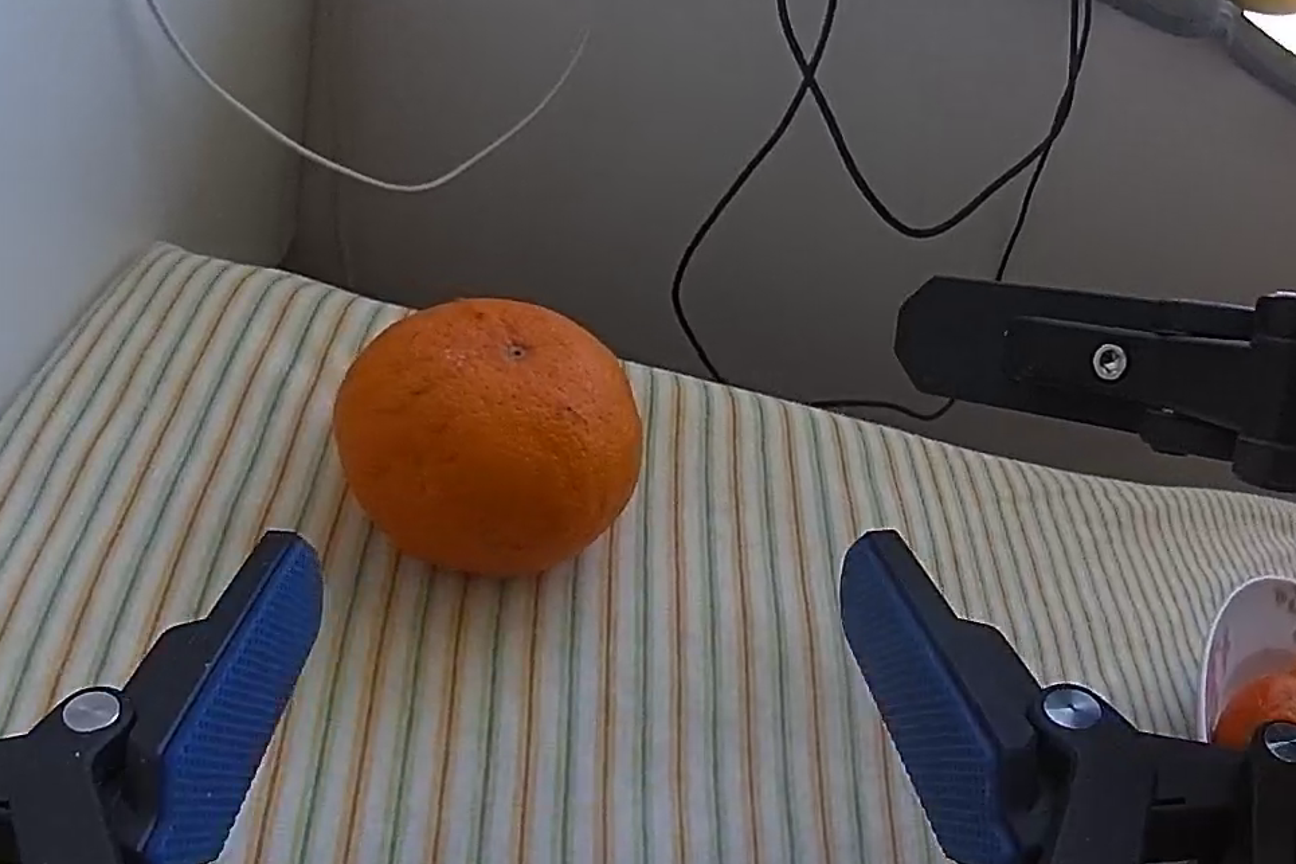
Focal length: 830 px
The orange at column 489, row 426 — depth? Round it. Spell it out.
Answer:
Seven inches.
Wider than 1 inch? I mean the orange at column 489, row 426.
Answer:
Yep.
